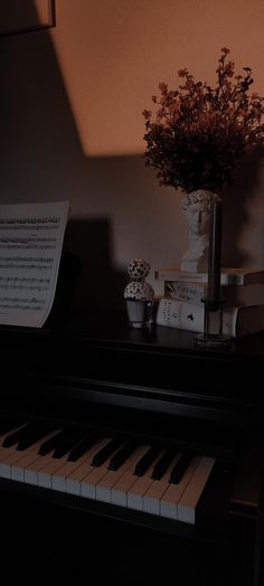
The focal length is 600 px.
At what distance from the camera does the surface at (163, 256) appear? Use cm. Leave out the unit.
108.4
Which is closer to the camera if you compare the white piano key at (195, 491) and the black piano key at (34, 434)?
white piano key
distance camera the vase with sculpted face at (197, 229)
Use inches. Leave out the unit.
34.9
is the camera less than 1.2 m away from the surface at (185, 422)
Yes.
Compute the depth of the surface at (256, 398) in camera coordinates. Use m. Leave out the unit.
0.730
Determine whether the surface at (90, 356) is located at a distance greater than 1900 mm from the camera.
No.
